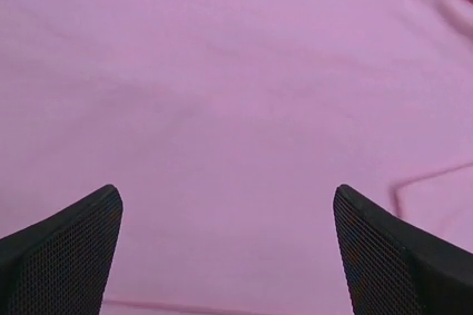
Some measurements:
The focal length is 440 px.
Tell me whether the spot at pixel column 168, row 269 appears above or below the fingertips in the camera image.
below

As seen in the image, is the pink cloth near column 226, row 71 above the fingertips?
yes

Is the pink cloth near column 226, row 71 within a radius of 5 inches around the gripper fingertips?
no

